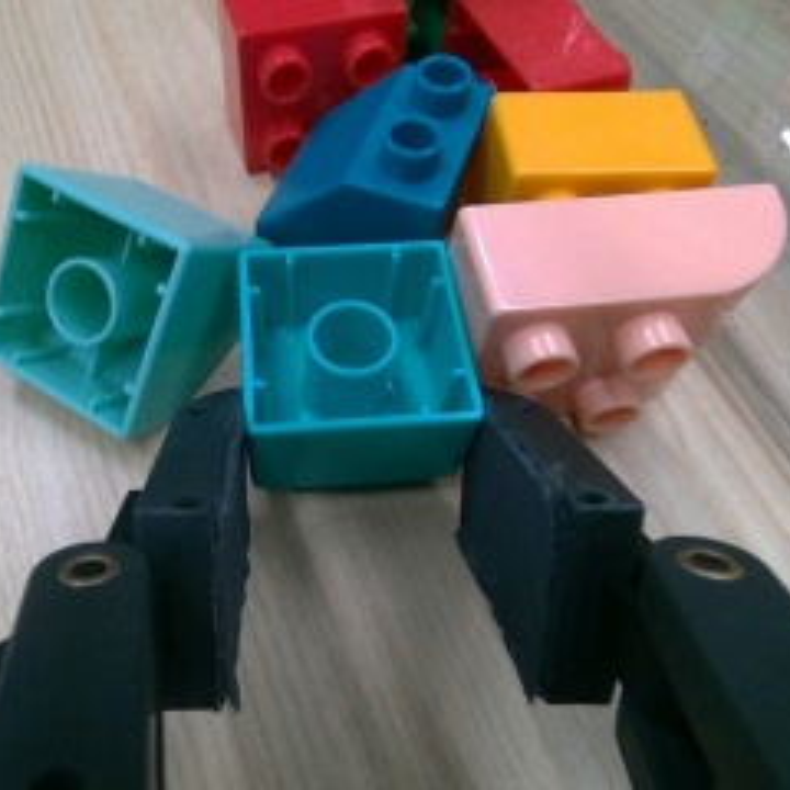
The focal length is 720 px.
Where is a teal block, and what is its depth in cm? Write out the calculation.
Location: (360, 386)
Opposite edges: (355, 248), (367, 485)
Span in pixels = √((367 − 355)² + (485 − 248)²) = 237 px
Real span ≈ 3.1 cm
Depth = focal length × real span ÷ span in pixels = 720 × 3.1 ÷ 237 = 9.4 cm
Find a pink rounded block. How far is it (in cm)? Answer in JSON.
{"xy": [604, 278], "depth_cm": 8.5}
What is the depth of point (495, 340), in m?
0.086
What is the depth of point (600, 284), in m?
0.084
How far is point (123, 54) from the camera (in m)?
0.170
